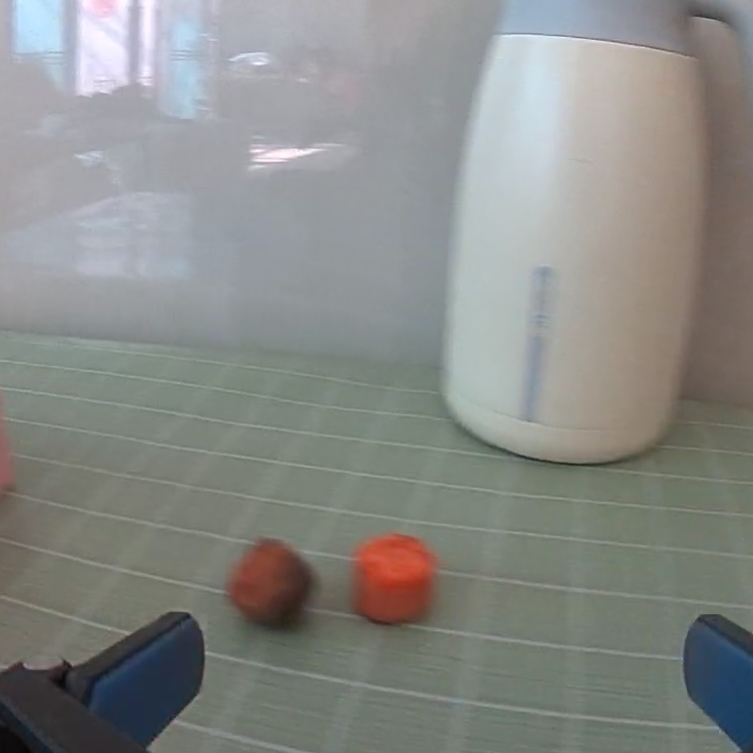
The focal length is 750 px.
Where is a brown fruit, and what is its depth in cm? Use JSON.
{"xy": [272, 580], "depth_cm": 24.9}
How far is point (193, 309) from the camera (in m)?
0.528
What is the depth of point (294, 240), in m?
0.493
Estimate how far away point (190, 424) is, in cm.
39.8
